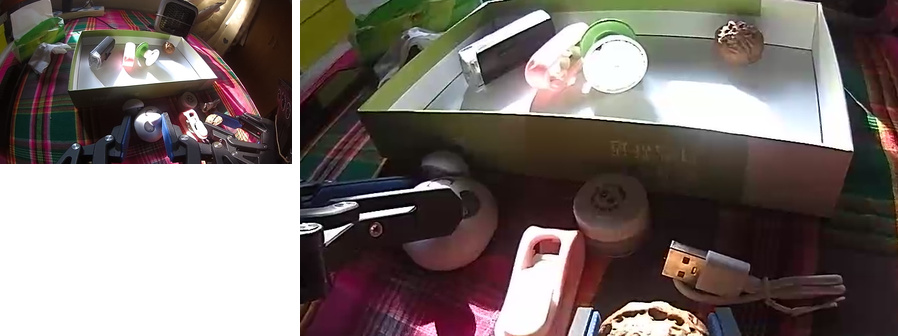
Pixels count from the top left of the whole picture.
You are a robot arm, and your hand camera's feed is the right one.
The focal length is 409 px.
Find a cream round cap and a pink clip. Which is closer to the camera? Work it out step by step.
Cream round cap: pixel (611, 210), depth ≈ 14.2 cm
Pink clip: pixel (543, 287), depth ≈ 12.0 cm
Comparison: 12.0 < 14.2
Closer to the camera: pink clip
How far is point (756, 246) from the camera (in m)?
0.148
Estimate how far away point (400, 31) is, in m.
0.292
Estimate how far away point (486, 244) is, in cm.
15.3
